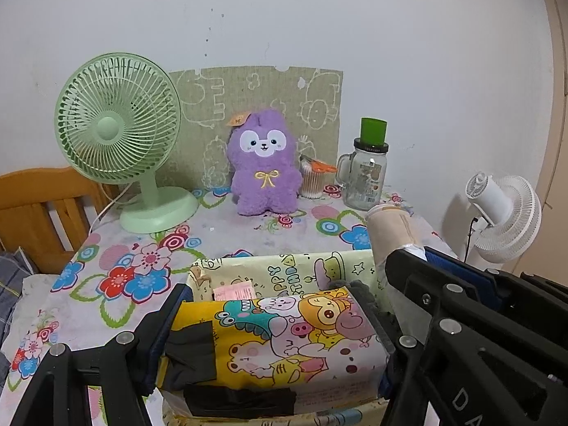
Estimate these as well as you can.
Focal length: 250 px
Prompt: Of the purple plush toy and the green lid, which is smaller once you account for perspective?
a. the green lid
b. the purple plush toy
Response: a

Prompt: is the yellow cartoon-print soft pack left or right of the green lid in this picture?
a. right
b. left
Response: b

Prompt: Camera directions only: what left/right, up/down and forward/back move takes the green desk fan located at <119, 133> to the cotton swab cup located at <312, 182>?
a. right 31 cm, down 4 cm, forward 23 cm
b. right 31 cm, up 4 cm, forward 23 cm
c. left 31 cm, up 4 cm, forward 23 cm
d. left 31 cm, down 4 cm, forward 23 cm
Response: a

